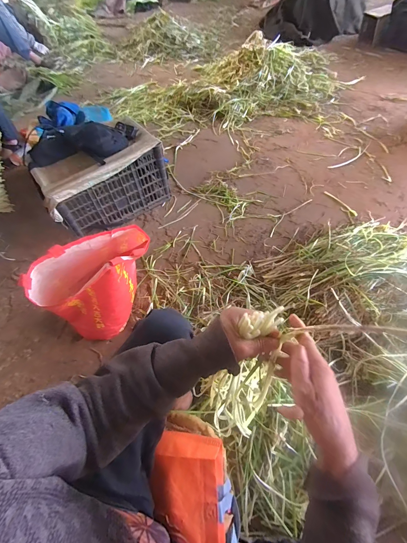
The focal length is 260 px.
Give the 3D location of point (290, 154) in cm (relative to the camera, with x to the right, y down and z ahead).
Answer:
(51.2, -68.5, 149.8)

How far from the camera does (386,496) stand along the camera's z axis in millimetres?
618

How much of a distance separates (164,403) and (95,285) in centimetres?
45.2

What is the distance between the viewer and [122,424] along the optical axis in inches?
14.28

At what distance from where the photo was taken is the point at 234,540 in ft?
1.69

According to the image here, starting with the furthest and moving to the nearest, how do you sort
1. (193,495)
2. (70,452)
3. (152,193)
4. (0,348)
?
(152,193) → (0,348) → (193,495) → (70,452)

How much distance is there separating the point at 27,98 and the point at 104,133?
169.8 centimetres

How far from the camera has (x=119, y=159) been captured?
3.384ft

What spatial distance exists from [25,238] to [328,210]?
5.018ft

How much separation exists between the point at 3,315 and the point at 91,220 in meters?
0.49

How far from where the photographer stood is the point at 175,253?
1112 mm

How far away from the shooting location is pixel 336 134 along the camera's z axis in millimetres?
1581

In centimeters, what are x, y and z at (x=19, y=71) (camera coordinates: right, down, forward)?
(-143.9, -156.0, 199.3)

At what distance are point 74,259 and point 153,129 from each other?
4.423 feet

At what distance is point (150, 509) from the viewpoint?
1.512ft

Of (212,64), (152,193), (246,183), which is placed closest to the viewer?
(152,193)

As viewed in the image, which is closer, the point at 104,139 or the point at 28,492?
the point at 28,492

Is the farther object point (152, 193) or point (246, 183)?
point (246, 183)

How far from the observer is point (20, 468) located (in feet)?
0.79

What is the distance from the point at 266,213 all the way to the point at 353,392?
0.80 metres

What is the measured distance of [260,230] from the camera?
45.87 inches

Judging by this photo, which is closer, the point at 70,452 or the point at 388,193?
the point at 70,452

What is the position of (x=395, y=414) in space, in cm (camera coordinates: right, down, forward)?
(50.2, 37.3, 66.8)
